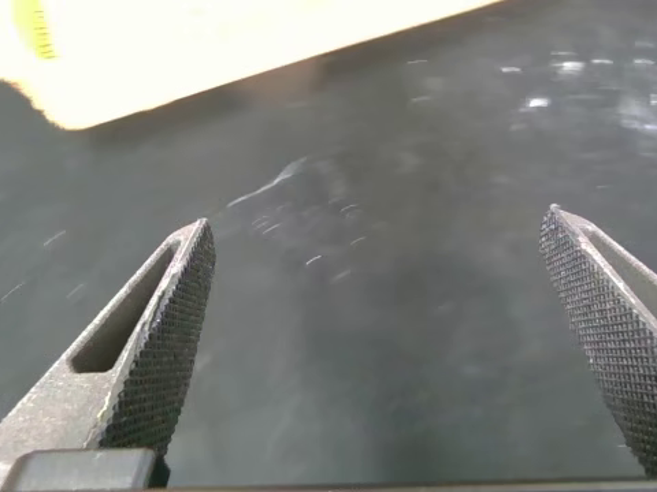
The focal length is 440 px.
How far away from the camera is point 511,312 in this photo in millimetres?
313

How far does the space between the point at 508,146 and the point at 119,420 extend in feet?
1.102

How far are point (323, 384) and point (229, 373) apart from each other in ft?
0.214

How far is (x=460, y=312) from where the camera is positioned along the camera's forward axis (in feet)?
1.029

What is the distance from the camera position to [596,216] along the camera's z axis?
0.328 m

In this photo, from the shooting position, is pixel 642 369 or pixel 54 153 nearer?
pixel 642 369

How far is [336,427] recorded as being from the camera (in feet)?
0.977

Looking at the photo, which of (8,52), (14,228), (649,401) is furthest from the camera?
(14,228)

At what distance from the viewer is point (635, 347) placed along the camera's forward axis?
0.084 metres

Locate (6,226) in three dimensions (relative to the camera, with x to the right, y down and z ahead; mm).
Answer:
(-236, -15, 329)

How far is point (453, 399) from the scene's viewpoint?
301mm

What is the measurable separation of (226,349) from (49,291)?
134mm

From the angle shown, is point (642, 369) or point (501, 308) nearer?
point (642, 369)

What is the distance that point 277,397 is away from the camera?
0.302 meters

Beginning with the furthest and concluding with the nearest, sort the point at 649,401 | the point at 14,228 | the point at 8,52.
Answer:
the point at 14,228
the point at 8,52
the point at 649,401

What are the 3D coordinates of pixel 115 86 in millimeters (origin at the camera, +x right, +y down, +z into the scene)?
(-149, -112, 312)

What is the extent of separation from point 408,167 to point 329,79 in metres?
0.096

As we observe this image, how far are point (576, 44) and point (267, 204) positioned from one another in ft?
0.949

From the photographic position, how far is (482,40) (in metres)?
0.361

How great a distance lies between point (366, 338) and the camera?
310 millimetres

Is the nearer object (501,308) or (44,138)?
(501,308)

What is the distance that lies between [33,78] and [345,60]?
218 mm

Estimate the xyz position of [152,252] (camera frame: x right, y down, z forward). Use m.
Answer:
(-0.127, 0.004, 0.324)
